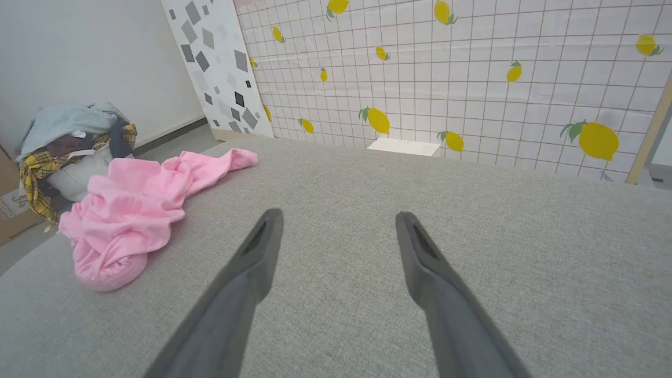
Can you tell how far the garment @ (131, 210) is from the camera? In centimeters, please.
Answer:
30.4
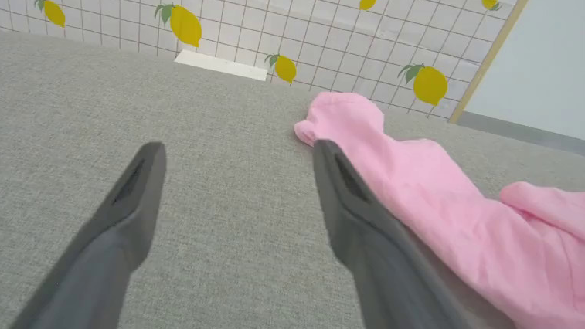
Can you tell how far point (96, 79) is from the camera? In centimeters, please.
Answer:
32.2
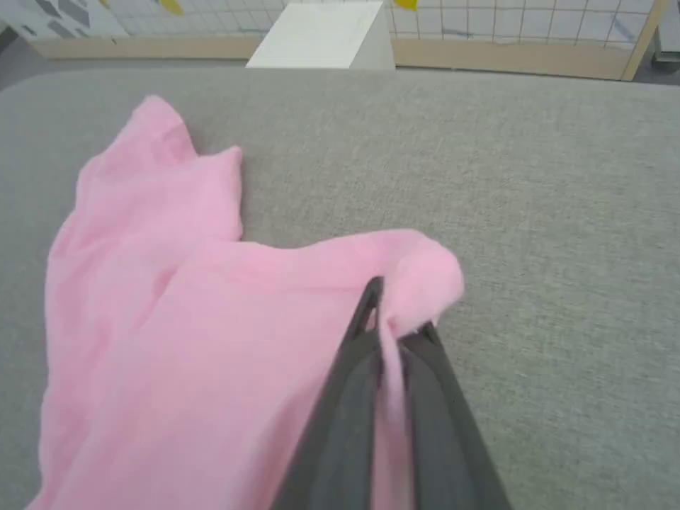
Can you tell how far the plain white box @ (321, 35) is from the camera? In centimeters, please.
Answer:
66.5
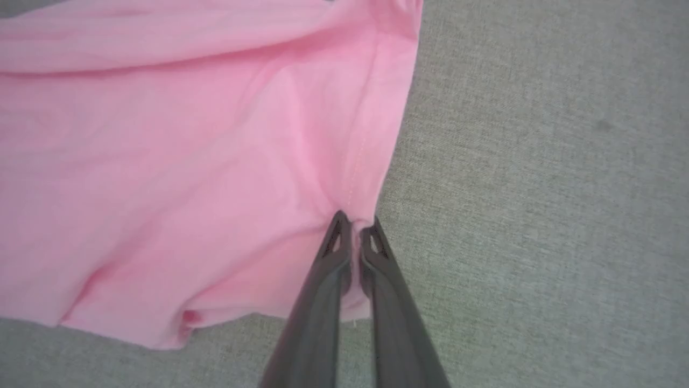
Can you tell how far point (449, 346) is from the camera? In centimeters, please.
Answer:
11.1
